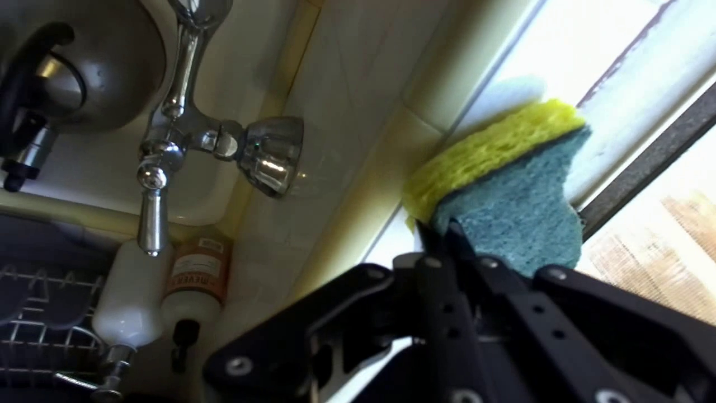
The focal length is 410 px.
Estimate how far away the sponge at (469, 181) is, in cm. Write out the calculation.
True size: about 6.1 cm
Opposite edges: (408, 177), (563, 189)
Size in pixels = sqrt((563 - 408)^2 + (189 - 177)^2) = 155 px
Depth = focal length * true size / size in pixels = 410 * 6.1 / 155 = 16.1 cm
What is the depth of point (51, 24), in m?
0.403
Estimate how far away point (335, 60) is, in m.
0.287
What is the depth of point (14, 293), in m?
0.447
